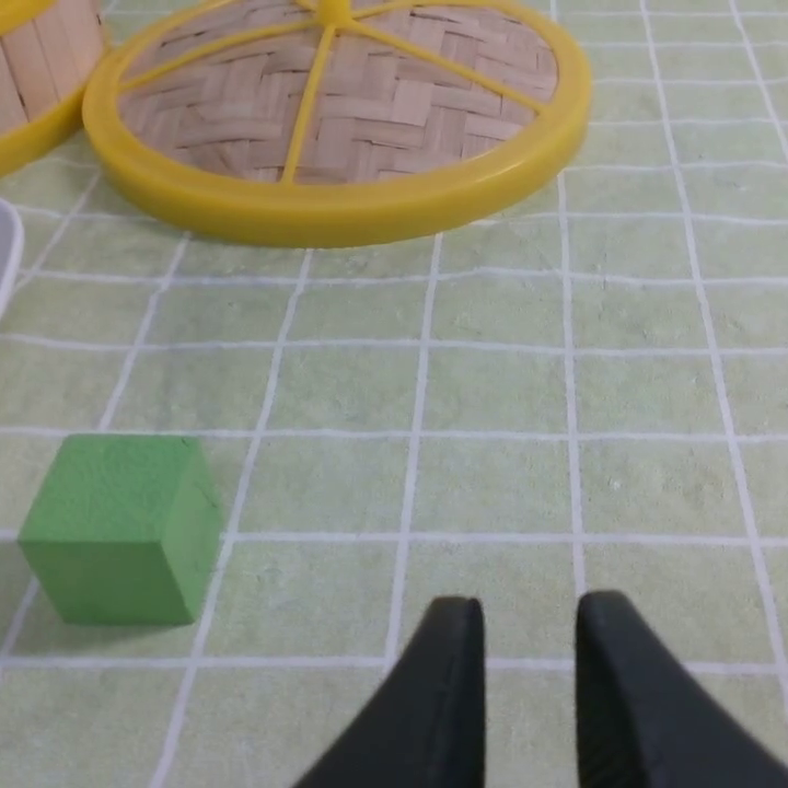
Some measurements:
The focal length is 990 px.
**Question:** Grasp planning: width of the green cube seen at <123, 526>?
**Answer:** A gripper closing on the green cube seen at <123, 526> needs an opening of about 0.051 meters.

**Question:** At what distance from the camera does the green cube seen at <123, 526> appear?
**Answer:** The depth of the green cube seen at <123, 526> is 0.238 meters.

